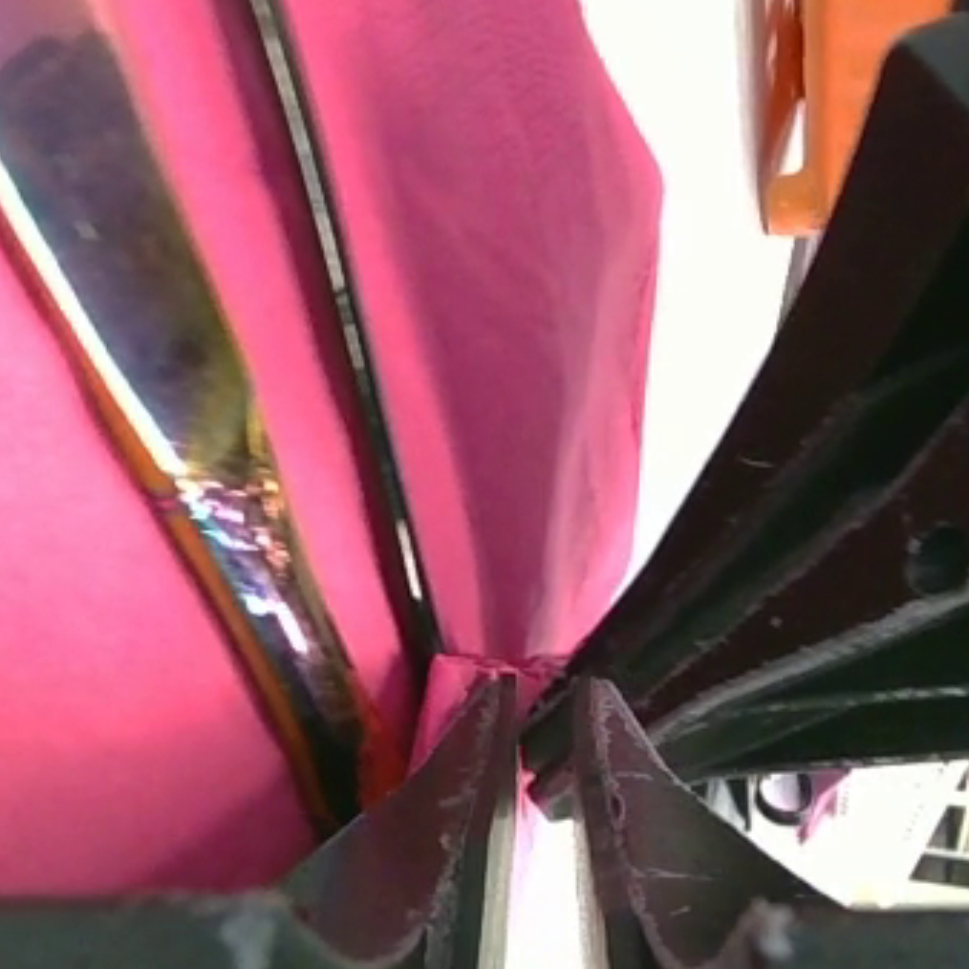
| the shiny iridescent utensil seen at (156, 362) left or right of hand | left |
